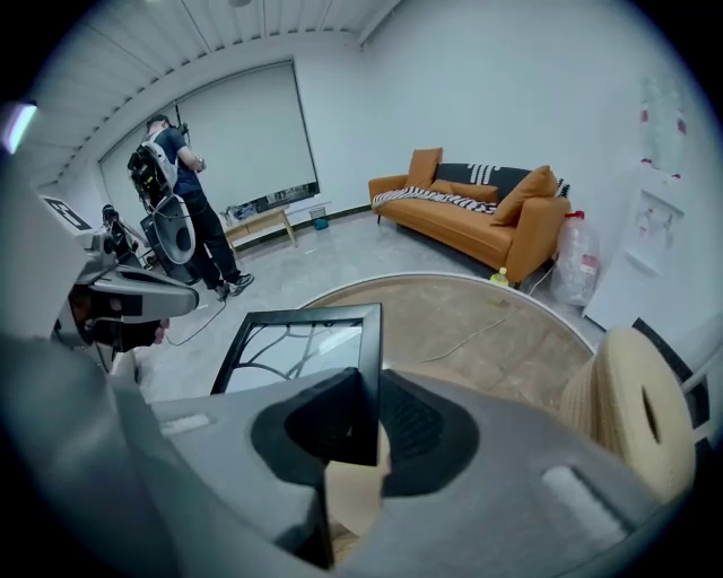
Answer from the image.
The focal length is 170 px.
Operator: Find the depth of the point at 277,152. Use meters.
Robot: The depth is 2.050 m.
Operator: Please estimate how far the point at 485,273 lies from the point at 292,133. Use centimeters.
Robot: That's roughly 305.6 cm.
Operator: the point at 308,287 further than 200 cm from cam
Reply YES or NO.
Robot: NO
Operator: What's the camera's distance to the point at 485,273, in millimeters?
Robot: About 1041 mm from the camera.
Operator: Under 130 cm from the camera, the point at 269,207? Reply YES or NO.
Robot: NO
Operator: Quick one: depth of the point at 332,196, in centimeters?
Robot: 261.3 cm, roughly.
